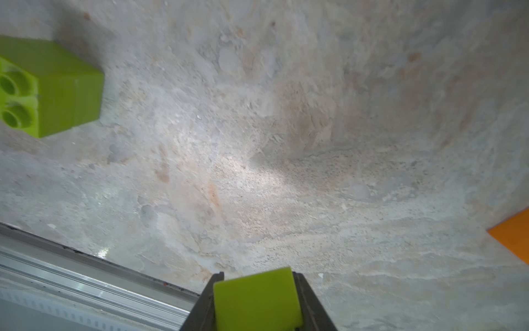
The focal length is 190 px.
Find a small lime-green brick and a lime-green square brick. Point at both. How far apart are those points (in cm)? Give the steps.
Small lime-green brick: at (256, 300), depth ≈ 6.8 cm
Lime-green square brick: at (50, 84), depth ≈ 8.8 cm
Gap in the image plane ≈ 12.9 cm
Depth gap = 8.8 - 6.8 = 2.0 cm
Distance = sqrt(gap in the image plane^2 + depth gap^2) = sqrt(12.9^2 + 2.0^2) = 13.1 cm
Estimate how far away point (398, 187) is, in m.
0.133
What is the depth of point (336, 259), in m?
0.173
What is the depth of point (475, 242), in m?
0.147
